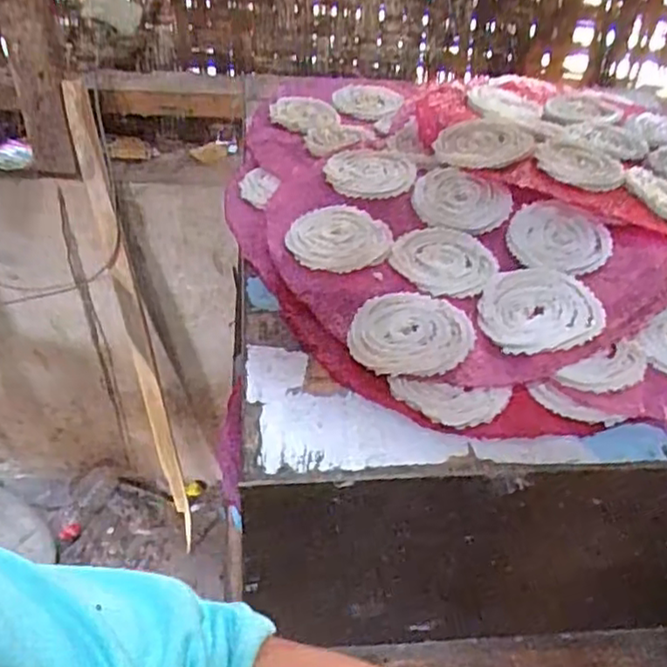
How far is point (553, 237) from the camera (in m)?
0.558
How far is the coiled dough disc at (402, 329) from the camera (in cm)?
48.6
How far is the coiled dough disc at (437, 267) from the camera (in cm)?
54.3
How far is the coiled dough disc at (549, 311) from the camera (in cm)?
50.5
